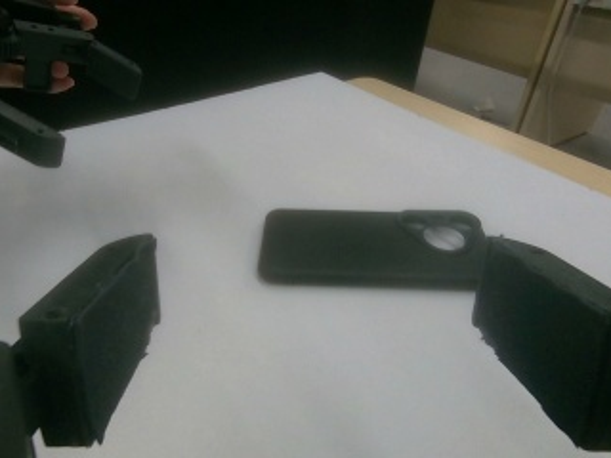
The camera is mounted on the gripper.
[request] For this image, determine the depth of the point at column 191, row 172. Use a full sentence.
[reply] The distance from the camera to the point at column 191, row 172 comes out to 16 inches.
[request] For this image, determine the depth of the phone at column 371, row 249. Use a full sentence.
[reply] The distance from the camera to the phone at column 371, row 249 comes out to 12 inches.
[request] For this image, determine the depth of the point at column 294, row 193. Use a full sentence.
[reply] The distance from the camera to the point at column 294, row 193 comes out to 15 inches.
[request] For this image, determine the depth of the point at column 464, row 268. Use a full sentence.
[reply] The distance from the camera to the point at column 464, row 268 comes out to 11 inches.
[request] For this image, determine the depth of the point at column 564, row 37. Use a full sentence.
[reply] The distance from the camera to the point at column 564, row 37 comes out to 57 inches.
[request] For this image, determine the depth of the point at column 12, row 281. Use a full sentence.
[reply] The distance from the camera to the point at column 12, row 281 comes out to 11 inches.
[request] For this image, determine the depth of the point at column 371, row 325. Use a full sentence.
[reply] The point at column 371, row 325 appears at a camera distance of 10 inches.
